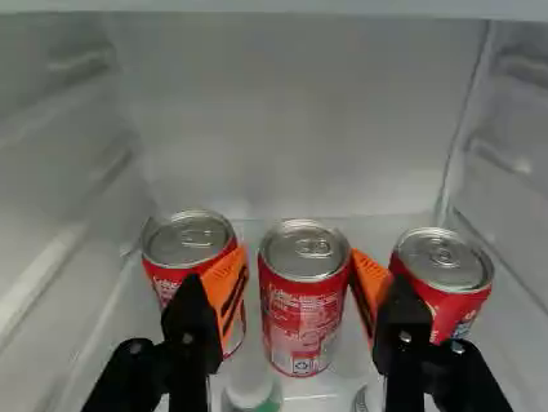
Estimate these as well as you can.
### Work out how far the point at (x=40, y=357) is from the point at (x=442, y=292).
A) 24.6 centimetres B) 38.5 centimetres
A

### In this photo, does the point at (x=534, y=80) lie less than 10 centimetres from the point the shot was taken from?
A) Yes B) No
B

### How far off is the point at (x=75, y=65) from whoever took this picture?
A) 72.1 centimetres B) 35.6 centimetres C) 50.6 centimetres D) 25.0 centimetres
D

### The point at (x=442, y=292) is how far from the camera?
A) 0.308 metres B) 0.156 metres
B

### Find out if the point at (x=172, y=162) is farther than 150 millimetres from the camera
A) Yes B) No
A

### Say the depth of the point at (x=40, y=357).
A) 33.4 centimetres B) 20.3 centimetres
B

